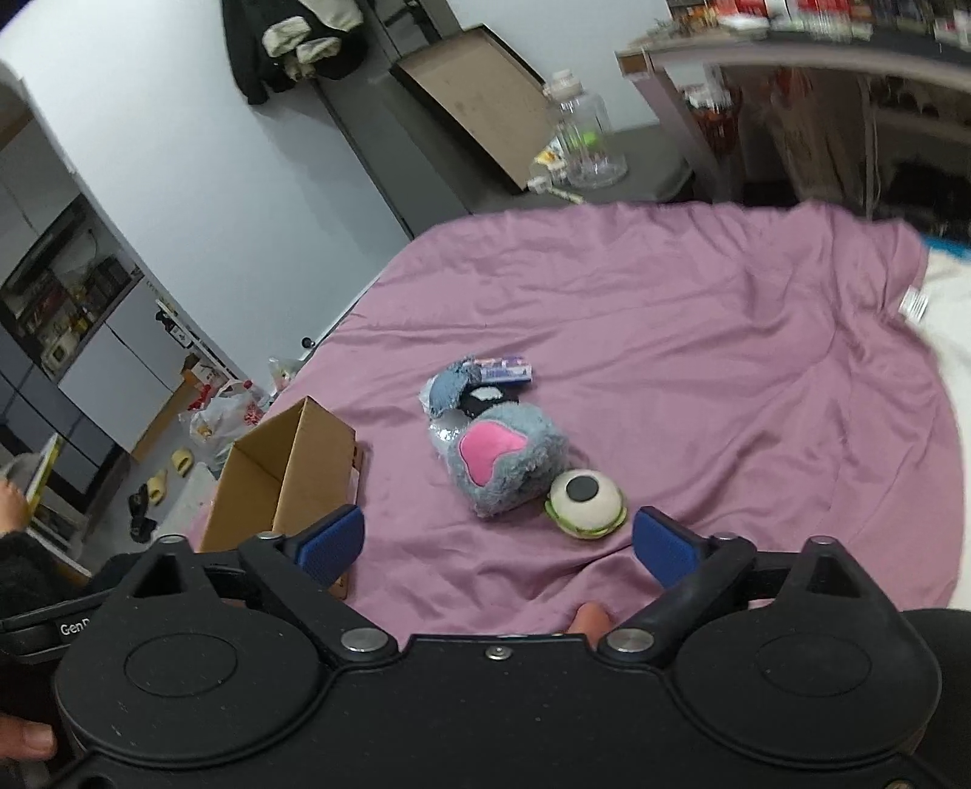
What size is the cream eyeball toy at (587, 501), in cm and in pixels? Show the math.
Physical size ≈ 4.8 cm
Edge pixels: (561, 528), (610, 479)
Size in the image = sqrt((610 - 561)^2 + (528 - 479)^2) = 69 px
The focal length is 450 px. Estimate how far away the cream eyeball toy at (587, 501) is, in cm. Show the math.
Depth = focal length * physical size / size in the image = 450 * 4.8 / 69 = 31.3 cm
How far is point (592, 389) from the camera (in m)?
0.391
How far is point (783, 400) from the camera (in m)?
0.289
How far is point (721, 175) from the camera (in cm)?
66.7
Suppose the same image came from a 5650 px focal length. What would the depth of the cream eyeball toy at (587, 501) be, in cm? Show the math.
Depth = focal length * physical size / size in the image = 5650 * 4.8 / 69 = 393.0 cm
